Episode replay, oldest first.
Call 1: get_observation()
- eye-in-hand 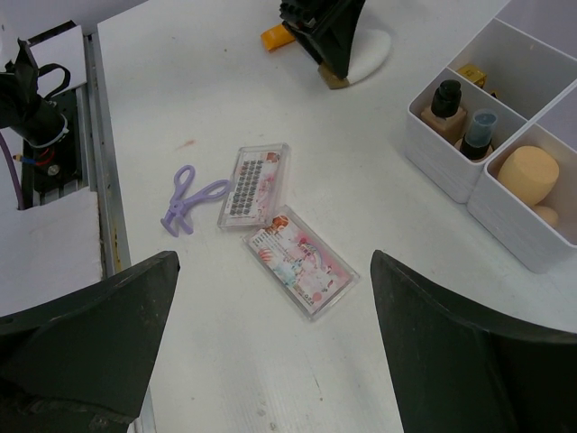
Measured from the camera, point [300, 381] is 12 in away.
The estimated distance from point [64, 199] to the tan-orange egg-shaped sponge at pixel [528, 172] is 21 in.
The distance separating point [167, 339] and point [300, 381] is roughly 6 in.
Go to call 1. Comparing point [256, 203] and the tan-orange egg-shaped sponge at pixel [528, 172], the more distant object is point [256, 203].
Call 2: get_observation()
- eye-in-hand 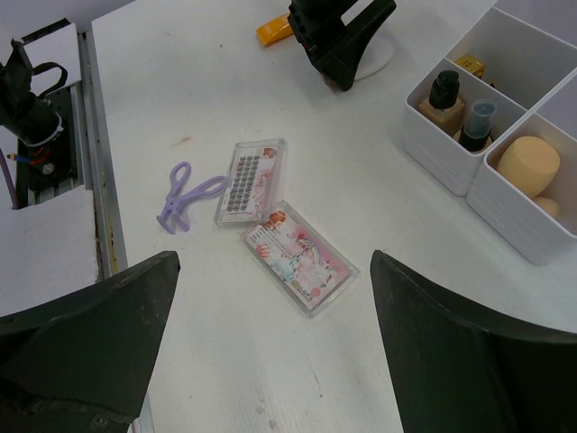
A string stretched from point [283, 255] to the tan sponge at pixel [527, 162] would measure 9 in.
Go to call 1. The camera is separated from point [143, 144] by 20 in.
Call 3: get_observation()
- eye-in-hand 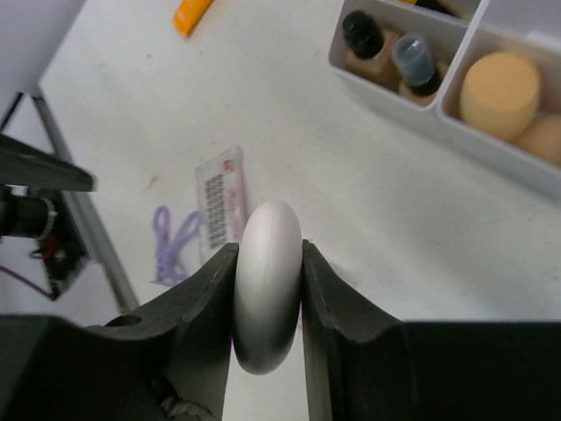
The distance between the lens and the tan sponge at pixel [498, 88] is 8 in.
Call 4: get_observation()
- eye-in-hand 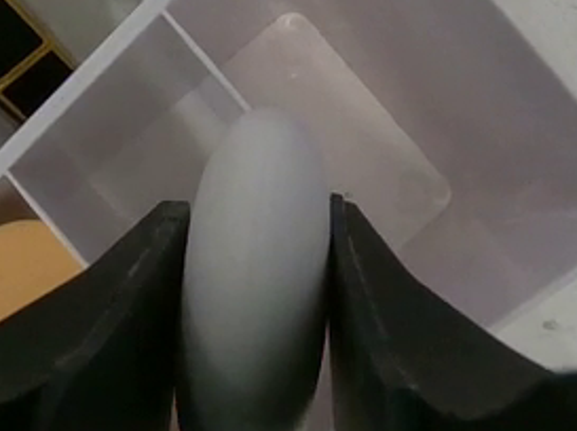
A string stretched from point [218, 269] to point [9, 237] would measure 4 in.
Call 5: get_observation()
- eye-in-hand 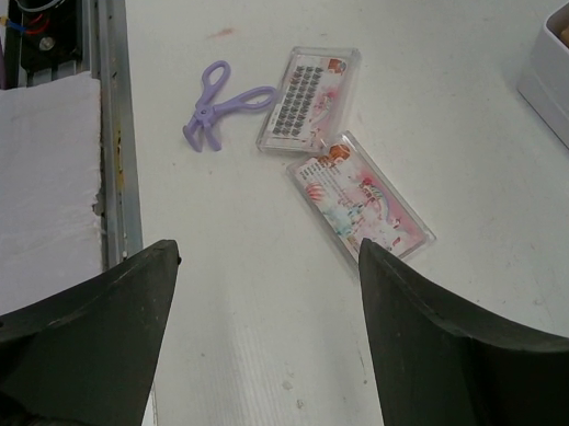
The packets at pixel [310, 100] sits 15 in from the camera.
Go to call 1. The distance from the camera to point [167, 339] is 14 in.
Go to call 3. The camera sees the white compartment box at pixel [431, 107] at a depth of 9 in.
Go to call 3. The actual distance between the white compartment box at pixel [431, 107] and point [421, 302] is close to 6 in.
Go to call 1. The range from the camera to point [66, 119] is 22 in.
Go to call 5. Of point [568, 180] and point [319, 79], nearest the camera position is point [568, 180].
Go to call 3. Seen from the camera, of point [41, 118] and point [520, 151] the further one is point [41, 118].
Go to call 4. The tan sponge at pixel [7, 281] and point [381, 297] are 5 in apart.
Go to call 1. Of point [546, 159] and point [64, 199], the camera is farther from point [64, 199].
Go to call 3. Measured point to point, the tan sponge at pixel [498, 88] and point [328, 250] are 7 in apart.
